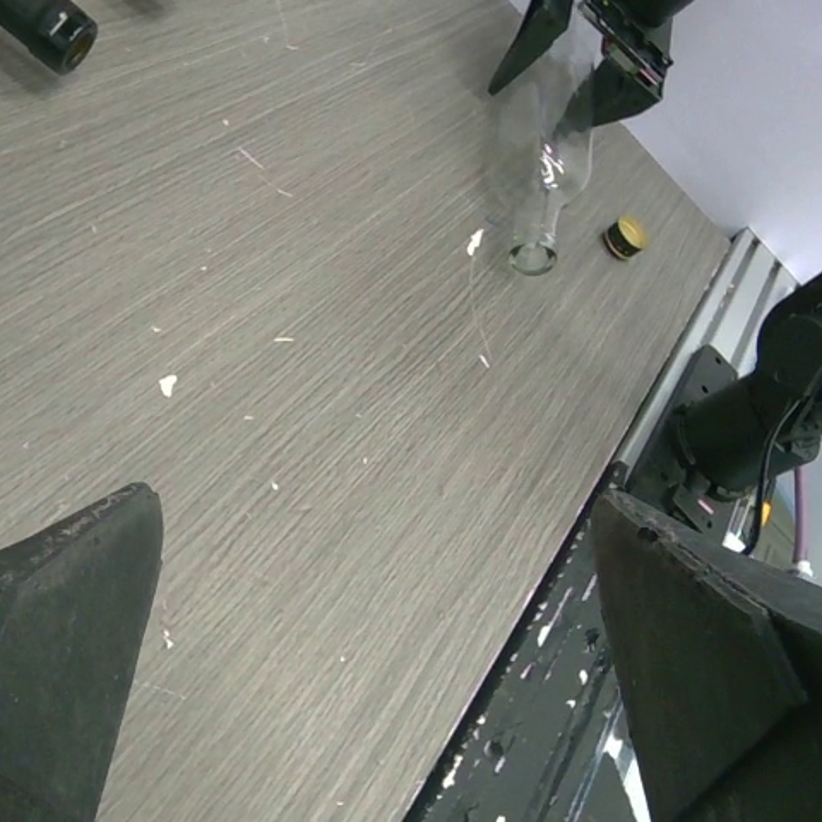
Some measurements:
In the camera's view, would moving the gripper a little to the right bring it sideways nearer to the small cap located at [625, 238]? Yes.
Suppose the bottle located at [540, 163] gets flicked horizontally so it leaves the picture as soon as possible. Does it go left or right? Right.
I want a half-size crop that excludes the bottle located at [540, 163]. Which half do I discard, left or right? Right.
